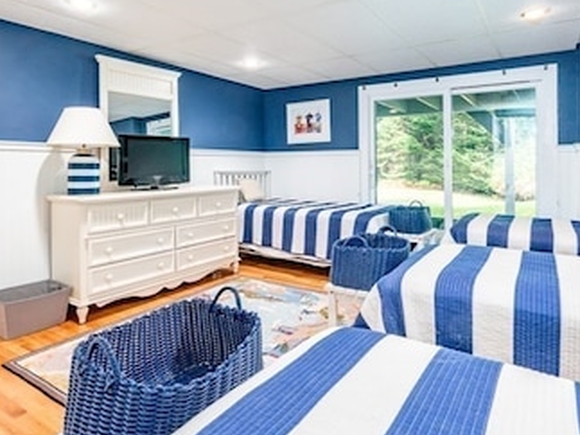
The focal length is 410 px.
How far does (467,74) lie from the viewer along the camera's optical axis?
4243 mm

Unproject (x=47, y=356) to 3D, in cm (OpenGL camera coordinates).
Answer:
(-138, -75, -246)

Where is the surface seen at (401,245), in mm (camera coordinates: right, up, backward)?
(680, -141, -2600)

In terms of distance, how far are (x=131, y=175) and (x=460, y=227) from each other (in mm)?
2686

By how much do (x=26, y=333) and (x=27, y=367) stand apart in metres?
0.52

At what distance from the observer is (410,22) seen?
2984mm

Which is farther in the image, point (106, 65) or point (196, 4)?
point (106, 65)

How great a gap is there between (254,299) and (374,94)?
2.87 meters

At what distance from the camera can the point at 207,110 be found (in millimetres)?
4701

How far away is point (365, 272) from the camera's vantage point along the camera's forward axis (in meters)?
2.31

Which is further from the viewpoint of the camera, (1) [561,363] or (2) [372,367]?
(1) [561,363]

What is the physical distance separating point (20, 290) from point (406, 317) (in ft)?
8.72

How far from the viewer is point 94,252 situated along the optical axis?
116 inches

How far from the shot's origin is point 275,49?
12.0 ft

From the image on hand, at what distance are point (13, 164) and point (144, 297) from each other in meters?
1.41

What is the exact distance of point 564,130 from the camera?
12.8 ft

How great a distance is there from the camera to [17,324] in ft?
8.90

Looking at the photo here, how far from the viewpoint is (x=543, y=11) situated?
278 cm

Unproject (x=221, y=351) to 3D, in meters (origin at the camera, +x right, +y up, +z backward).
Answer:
(-0.24, -0.44, -1.51)

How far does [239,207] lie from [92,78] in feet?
6.44

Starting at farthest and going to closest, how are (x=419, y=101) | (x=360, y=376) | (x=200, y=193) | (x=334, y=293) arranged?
(x=419, y=101) → (x=200, y=193) → (x=334, y=293) → (x=360, y=376)

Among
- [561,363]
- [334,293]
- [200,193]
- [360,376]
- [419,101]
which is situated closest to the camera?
[360,376]
